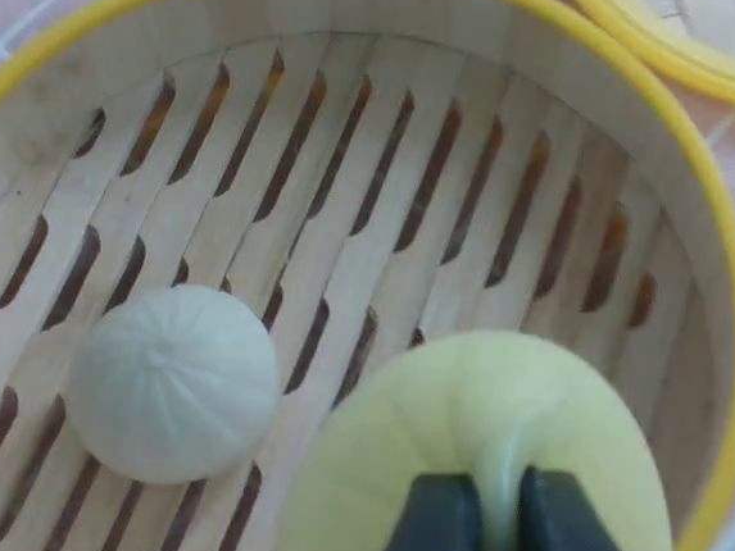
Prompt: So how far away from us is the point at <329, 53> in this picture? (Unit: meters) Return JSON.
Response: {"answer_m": 0.346}

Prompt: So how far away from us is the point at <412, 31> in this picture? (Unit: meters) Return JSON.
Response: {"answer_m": 0.339}

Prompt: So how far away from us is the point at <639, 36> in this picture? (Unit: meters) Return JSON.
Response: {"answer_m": 0.358}

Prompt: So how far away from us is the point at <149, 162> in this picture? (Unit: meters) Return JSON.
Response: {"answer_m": 0.336}

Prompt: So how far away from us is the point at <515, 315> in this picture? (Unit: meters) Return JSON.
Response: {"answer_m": 0.316}

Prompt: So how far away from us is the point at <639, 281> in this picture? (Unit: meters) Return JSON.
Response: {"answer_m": 0.317}

